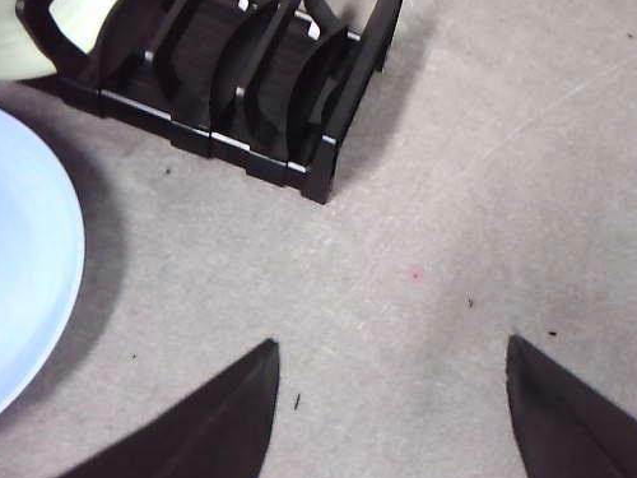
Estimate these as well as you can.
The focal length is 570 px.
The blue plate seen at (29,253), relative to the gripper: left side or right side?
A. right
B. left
B

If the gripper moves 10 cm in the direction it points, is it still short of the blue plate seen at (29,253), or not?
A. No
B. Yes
B

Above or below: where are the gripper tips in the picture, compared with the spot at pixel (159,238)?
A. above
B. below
B

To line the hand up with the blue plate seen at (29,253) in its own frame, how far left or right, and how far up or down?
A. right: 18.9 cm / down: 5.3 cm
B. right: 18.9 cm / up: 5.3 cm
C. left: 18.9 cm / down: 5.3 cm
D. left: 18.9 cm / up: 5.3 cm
C

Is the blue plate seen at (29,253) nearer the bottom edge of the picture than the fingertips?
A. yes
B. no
B

